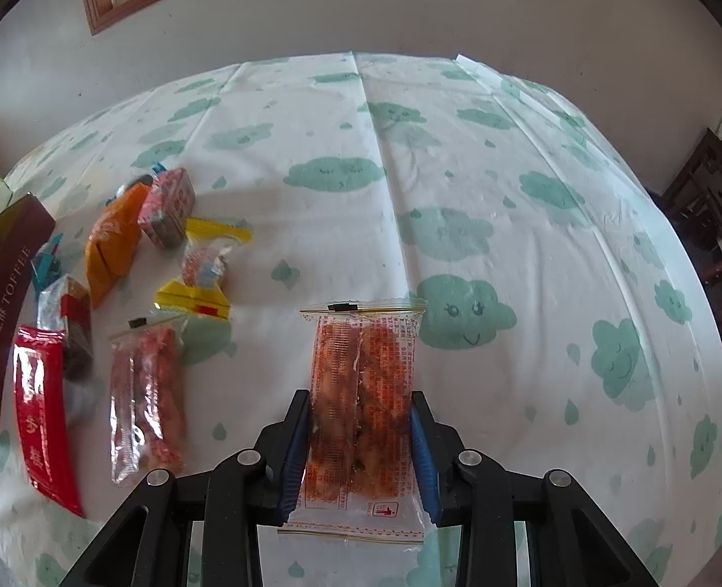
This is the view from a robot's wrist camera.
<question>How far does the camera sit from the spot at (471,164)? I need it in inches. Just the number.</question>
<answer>9.1</answer>
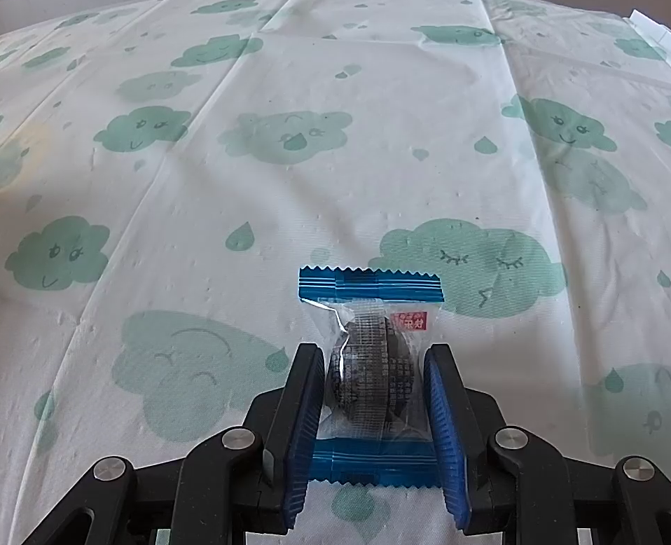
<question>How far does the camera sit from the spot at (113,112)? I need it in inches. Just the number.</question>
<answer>9.5</answer>
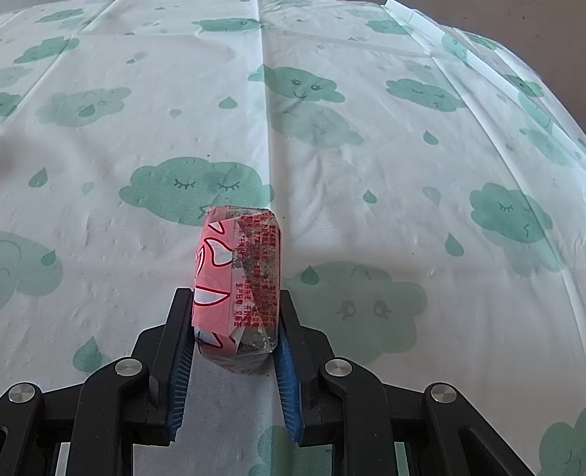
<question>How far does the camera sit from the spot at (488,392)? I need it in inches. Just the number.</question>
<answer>4.9</answer>
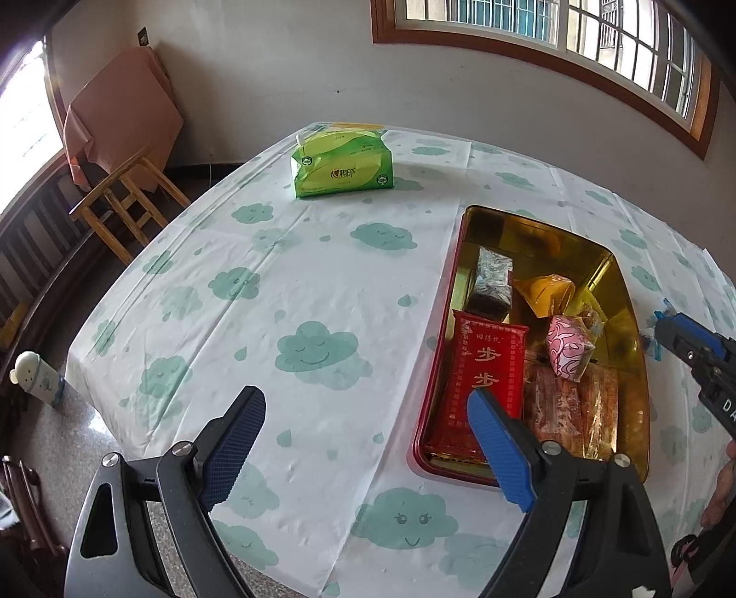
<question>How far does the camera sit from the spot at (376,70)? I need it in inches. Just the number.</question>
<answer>35.2</answer>
